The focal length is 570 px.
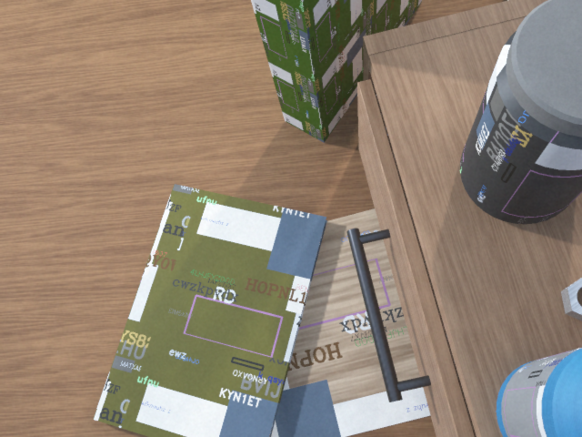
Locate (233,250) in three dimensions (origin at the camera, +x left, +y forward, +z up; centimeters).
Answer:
(5.9, 58.6, -3.3)

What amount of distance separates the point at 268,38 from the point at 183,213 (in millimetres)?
212

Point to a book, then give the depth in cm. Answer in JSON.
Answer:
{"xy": [213, 319], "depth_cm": 56.6}

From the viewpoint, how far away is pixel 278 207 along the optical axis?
1.950 ft

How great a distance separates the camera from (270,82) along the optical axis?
65.7 centimetres

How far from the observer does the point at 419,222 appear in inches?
16.07

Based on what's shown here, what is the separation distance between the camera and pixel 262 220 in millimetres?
592

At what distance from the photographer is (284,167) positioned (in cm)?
62.2

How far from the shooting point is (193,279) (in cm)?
58.1

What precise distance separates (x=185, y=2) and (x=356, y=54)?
0.866 ft

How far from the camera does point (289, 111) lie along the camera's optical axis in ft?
1.98

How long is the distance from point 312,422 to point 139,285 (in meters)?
0.22

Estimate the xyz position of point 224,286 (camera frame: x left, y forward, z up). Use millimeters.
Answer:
(67, 575, -68)

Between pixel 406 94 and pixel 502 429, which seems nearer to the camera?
pixel 502 429

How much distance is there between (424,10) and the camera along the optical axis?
0.66 metres

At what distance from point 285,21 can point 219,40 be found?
0.850 feet

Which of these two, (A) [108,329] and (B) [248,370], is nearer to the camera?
(B) [248,370]

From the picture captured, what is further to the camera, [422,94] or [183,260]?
[183,260]
